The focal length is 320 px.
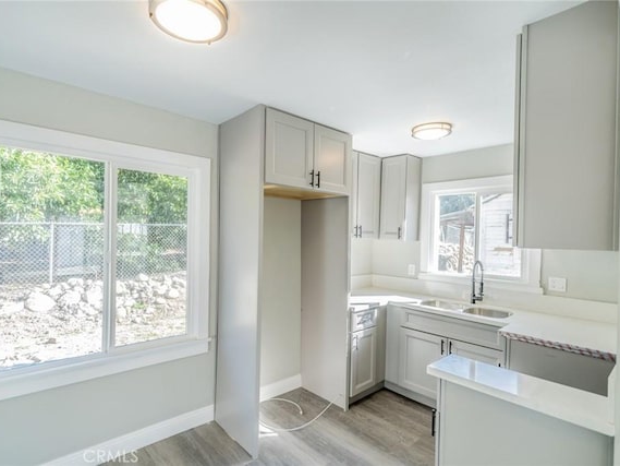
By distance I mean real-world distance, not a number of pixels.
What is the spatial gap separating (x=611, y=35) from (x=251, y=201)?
6.31 feet

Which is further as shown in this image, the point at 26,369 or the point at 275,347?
the point at 275,347

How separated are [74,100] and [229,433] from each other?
2.53m

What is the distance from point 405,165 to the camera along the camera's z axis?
3520 millimetres

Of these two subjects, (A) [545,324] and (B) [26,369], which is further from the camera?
(A) [545,324]

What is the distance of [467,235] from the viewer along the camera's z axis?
11.1 ft

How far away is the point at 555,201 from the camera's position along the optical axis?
4.31ft

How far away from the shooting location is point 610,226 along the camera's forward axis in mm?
1204

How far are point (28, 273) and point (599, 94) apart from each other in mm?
2900

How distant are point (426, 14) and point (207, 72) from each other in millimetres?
1143

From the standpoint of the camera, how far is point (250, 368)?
7.49ft

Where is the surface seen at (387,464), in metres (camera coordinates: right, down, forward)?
(0.51, 1.53, 2.16)

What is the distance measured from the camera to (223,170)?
2594 mm

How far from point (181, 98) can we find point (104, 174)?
728mm

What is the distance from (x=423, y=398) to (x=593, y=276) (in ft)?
5.53

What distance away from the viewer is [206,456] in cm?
221

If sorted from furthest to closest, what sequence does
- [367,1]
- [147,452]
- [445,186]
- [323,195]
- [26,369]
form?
[445,186] > [323,195] > [147,452] > [26,369] > [367,1]

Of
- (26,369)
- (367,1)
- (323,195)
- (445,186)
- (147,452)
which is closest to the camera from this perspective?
(367,1)

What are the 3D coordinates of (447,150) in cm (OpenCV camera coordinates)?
(140, -85, 338)

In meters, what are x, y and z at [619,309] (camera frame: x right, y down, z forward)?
(0.90, 0.22, 0.97)

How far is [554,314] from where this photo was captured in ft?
9.00

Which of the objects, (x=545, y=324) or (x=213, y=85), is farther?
(x=545, y=324)

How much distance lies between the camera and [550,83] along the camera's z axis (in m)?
1.32
